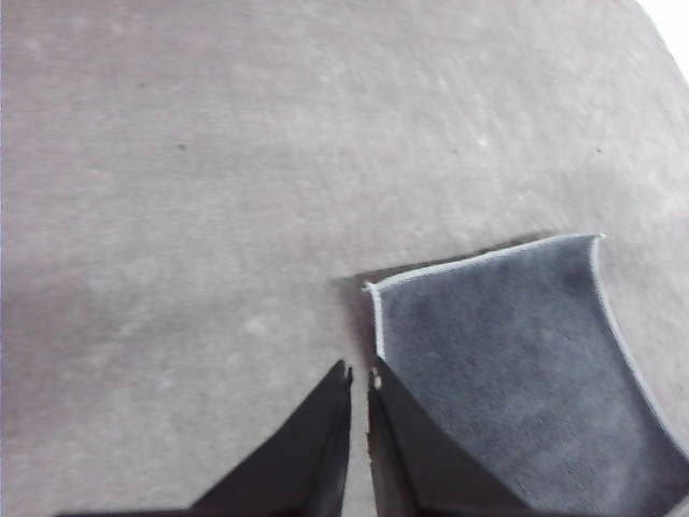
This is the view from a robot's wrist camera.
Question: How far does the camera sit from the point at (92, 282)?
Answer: 23.4 cm

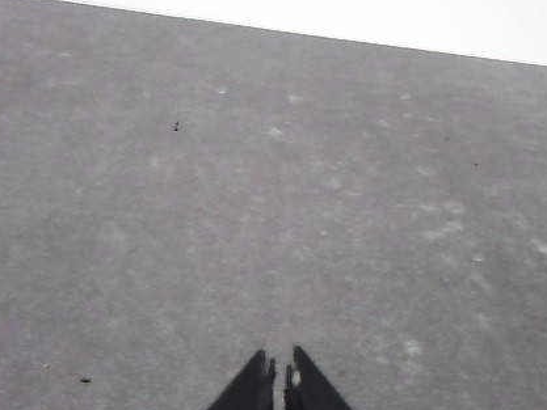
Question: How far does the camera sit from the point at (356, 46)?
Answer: 69.4 cm

